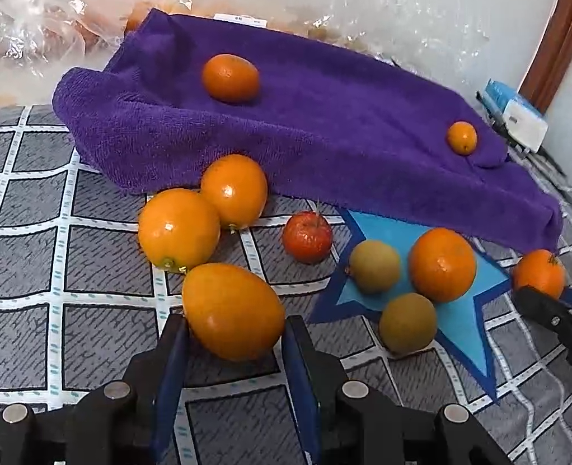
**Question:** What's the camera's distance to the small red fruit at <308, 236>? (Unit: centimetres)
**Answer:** 14.9 cm

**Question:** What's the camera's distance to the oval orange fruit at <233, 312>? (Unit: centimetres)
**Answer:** 10.1 cm

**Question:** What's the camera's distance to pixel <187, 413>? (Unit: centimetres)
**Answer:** 10.1 cm

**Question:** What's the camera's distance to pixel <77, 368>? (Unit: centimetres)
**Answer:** 9.7 cm

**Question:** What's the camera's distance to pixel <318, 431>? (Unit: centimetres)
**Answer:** 6.8 cm

